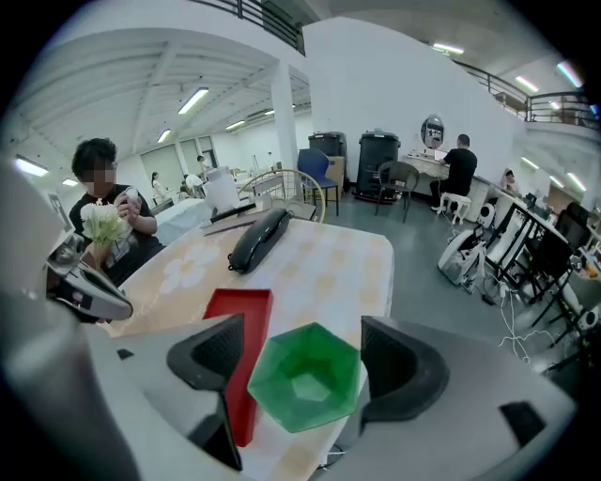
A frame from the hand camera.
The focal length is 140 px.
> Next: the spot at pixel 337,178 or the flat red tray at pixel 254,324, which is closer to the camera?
flat red tray at pixel 254,324
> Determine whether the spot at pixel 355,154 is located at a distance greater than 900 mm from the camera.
yes
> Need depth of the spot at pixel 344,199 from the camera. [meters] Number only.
2.217
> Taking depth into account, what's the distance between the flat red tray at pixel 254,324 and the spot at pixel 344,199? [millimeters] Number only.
2337
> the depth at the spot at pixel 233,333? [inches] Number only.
2.7
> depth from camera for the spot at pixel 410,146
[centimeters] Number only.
177.8
